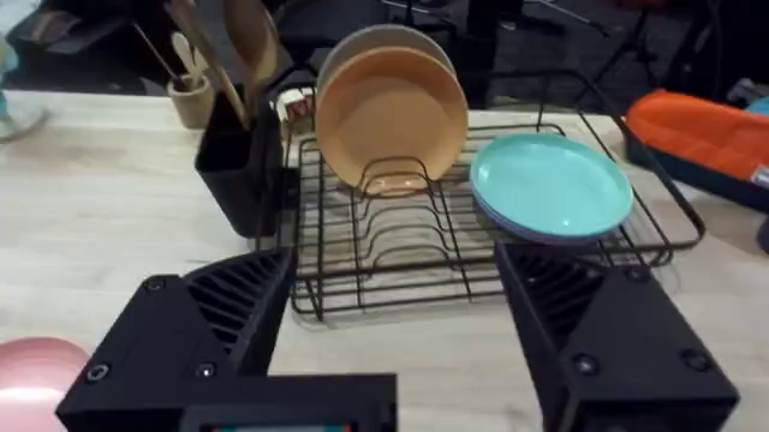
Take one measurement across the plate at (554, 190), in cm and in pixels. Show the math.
Actual size: about 17.4 cm
Opposite edges: (472, 189), (631, 189)
Apparent size = 631 - 472 = 159 px
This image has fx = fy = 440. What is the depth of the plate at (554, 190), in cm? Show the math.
Depth = focal length * actual size / apparent size = 440 * 17.4 / 159 = 48.2 cm
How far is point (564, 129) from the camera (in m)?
0.633
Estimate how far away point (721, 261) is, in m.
0.482
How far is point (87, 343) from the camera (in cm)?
42.0
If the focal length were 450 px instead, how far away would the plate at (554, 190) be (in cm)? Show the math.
Depth = focal length * actual size / apparent size = 450 * 17.4 / 159 = 49.2 cm
